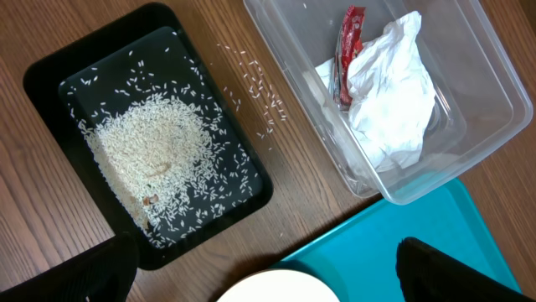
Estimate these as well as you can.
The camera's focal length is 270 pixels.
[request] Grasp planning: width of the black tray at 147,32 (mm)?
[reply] 197 mm
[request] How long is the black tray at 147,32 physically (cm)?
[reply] 28.7 cm
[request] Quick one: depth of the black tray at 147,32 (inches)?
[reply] 13.4 in
